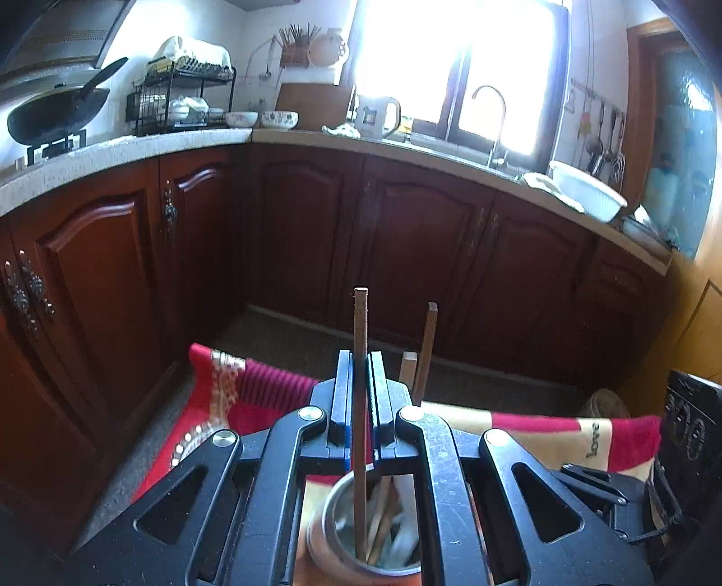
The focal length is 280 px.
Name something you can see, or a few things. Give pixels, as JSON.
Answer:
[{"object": "chopstick", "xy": [360, 325]}, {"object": "holder", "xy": [325, 536]}]

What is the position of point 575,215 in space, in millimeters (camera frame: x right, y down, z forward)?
(696, -256, 661)

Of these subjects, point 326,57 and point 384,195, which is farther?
point 326,57

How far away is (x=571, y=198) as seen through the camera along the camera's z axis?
0.763 meters

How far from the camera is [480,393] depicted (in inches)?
39.39

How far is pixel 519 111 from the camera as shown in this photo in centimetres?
100.1

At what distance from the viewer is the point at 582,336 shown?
0.867 meters

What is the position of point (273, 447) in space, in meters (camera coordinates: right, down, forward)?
(-0.022, 0.041, 0.064)

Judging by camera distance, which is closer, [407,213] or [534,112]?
[407,213]

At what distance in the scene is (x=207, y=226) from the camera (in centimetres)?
76.7

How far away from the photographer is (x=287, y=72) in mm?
1081

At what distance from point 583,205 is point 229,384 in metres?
1.157

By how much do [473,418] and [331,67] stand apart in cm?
151.9

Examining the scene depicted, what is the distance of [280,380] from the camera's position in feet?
0.946

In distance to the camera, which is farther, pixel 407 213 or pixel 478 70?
pixel 478 70

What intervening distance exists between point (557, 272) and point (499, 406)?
1.867 ft

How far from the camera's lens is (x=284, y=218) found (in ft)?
3.016

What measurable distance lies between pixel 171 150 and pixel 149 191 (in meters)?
0.110
